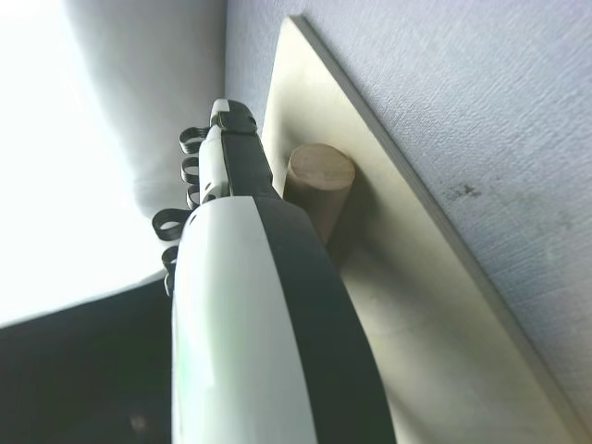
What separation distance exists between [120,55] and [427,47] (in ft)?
0.705

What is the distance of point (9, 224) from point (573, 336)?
1.344 ft

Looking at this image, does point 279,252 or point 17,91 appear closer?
point 279,252

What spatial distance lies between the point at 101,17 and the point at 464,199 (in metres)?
0.238

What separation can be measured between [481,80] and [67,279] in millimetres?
471

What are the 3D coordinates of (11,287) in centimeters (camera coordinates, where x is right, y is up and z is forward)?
(-35.7, -4.9, 33.4)

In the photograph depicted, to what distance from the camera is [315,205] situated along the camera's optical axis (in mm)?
115

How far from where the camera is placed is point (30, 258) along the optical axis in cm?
31.3

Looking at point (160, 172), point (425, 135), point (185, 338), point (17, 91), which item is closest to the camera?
point (185, 338)

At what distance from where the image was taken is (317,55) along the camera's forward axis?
0.120m

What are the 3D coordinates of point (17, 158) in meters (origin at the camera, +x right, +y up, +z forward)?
(-0.236, 0.071, 0.225)

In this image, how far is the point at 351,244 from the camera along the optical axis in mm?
142

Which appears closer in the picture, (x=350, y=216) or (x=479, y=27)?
(x=479, y=27)

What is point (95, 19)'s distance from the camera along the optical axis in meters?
0.174

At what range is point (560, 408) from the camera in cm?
7.9

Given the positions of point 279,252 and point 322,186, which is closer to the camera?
point 279,252

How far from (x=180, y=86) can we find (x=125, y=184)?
0.393ft

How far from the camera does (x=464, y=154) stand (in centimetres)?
8.5

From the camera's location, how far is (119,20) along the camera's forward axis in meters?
0.180

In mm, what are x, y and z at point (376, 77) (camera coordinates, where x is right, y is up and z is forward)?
(25, 61, 104)

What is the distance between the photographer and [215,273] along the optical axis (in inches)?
2.49

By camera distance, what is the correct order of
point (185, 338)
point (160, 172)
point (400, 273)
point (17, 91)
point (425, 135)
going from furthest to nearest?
point (160, 172), point (17, 91), point (400, 273), point (425, 135), point (185, 338)

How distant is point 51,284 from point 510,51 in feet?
1.604
